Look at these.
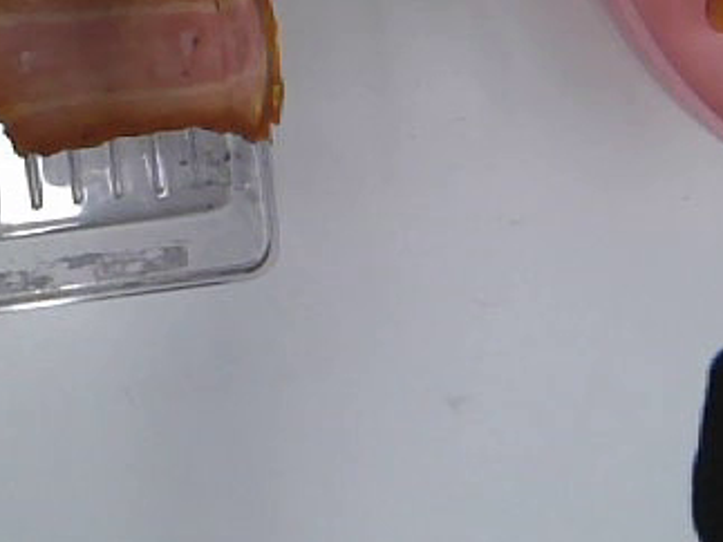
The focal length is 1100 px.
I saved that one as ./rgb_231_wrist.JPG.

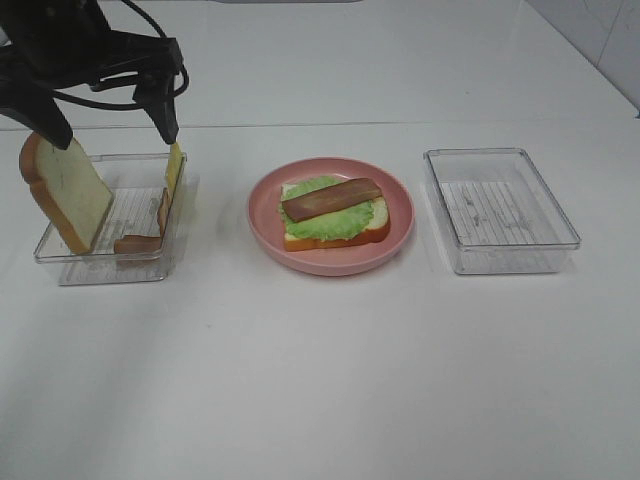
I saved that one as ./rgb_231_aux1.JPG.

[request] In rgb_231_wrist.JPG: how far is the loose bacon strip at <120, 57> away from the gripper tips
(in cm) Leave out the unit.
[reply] 18
